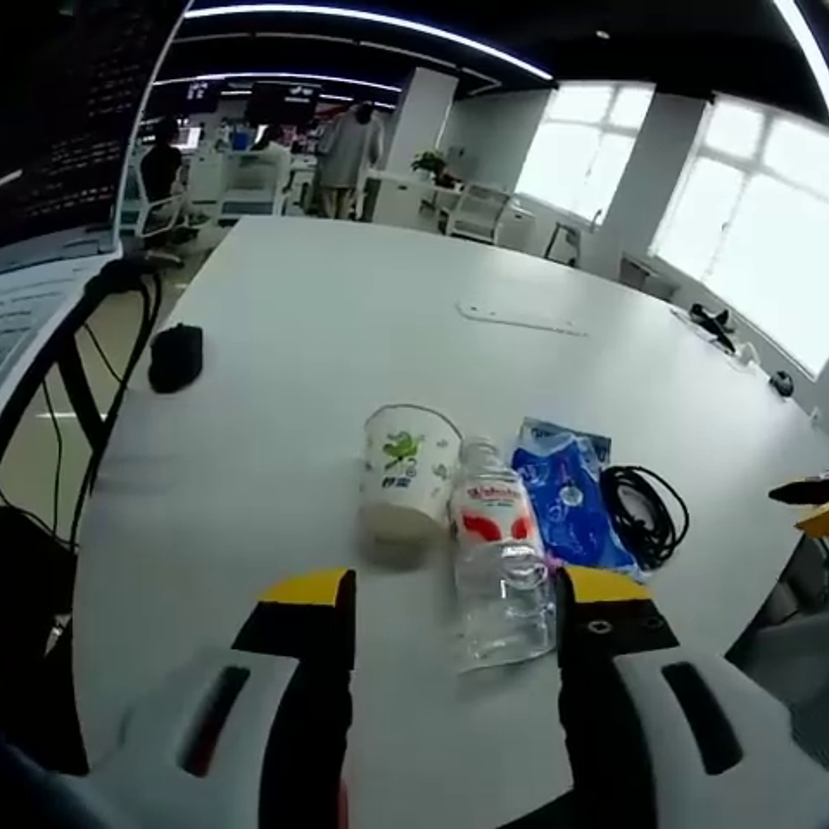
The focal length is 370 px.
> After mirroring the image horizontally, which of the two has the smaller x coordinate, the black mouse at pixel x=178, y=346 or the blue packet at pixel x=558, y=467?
The blue packet.
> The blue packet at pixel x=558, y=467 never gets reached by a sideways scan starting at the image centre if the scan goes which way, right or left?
Left.
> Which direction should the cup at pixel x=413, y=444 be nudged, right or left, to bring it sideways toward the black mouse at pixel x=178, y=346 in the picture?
Left.
